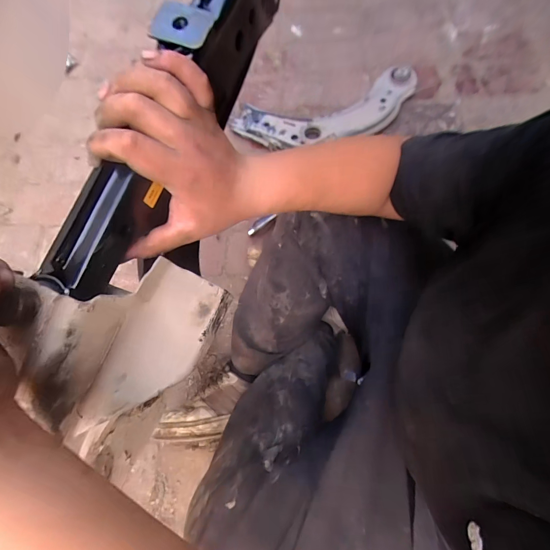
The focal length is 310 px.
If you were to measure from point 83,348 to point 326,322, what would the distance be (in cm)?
47.9

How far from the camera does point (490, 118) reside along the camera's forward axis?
83.6 cm

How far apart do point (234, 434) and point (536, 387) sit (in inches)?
15.66

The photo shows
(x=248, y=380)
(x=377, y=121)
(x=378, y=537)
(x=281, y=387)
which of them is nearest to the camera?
(x=378, y=537)

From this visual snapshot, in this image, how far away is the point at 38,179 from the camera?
0.814m

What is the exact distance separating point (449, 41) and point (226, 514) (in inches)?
47.46

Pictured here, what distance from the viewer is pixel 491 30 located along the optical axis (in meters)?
0.896

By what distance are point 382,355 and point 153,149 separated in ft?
1.270

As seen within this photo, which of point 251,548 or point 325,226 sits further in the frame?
point 325,226

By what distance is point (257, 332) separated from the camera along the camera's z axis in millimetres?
594

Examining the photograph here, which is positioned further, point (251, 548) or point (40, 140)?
point (40, 140)

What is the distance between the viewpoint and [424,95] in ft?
2.713

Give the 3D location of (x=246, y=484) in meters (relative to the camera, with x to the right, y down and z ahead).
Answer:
(-0.036, 0.261, 0.389)

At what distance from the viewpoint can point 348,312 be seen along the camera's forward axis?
0.533 metres

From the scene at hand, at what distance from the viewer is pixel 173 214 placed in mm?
266

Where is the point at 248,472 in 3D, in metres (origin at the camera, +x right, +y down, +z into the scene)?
(-0.034, 0.253, 0.400)

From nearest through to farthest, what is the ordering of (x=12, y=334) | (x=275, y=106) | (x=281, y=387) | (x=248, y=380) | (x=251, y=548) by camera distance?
(x=12, y=334), (x=251, y=548), (x=281, y=387), (x=248, y=380), (x=275, y=106)

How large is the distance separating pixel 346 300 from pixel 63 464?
0.419m

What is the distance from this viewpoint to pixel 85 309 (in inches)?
8.22

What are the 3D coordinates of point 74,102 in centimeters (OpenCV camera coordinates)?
(-55.0, -47.4, 85.7)

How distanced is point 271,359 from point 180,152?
43.5 centimetres

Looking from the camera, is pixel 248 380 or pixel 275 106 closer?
pixel 248 380

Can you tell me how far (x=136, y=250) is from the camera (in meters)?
0.264
